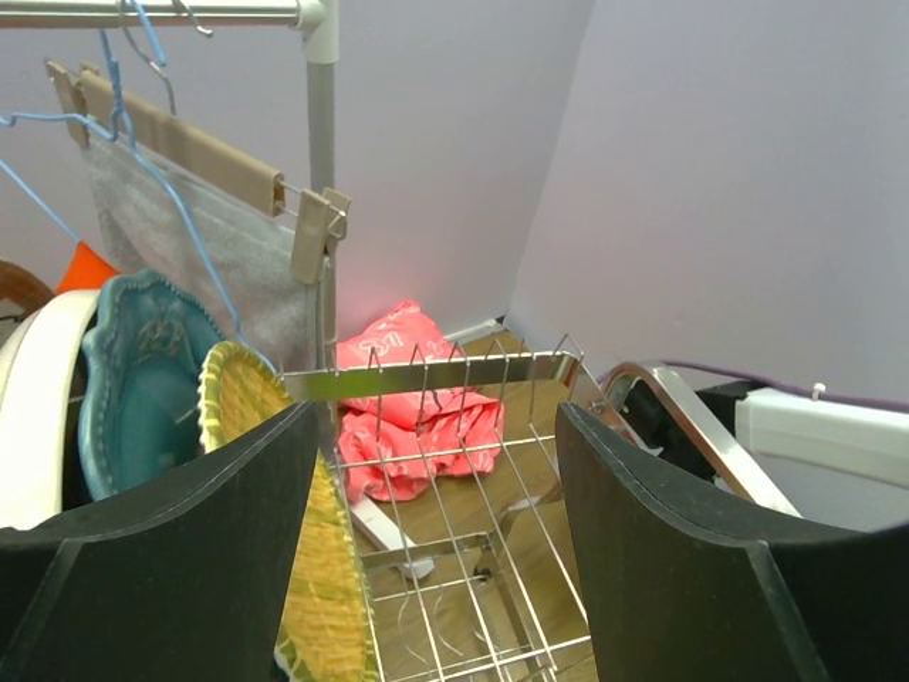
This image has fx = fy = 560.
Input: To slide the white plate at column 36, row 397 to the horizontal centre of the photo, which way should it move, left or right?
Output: right
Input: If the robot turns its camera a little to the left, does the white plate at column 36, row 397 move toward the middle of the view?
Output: yes
